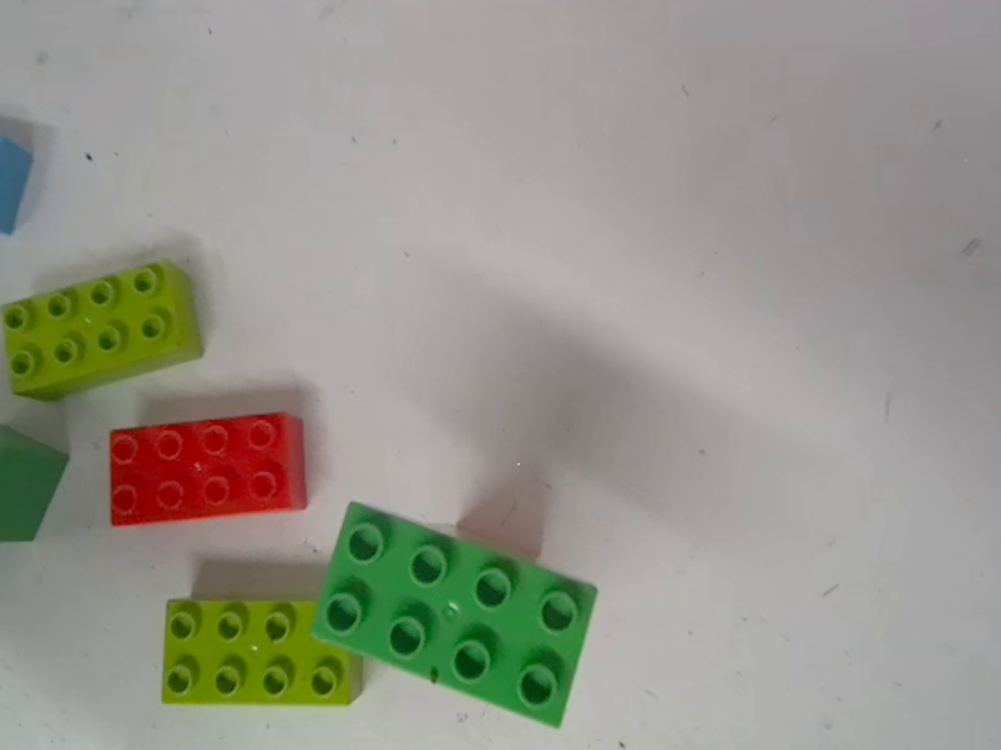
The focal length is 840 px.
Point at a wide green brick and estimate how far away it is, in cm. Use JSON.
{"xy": [474, 618], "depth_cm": 20.1}
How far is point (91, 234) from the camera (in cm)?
32.8
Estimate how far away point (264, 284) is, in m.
0.320
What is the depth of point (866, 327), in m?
0.300
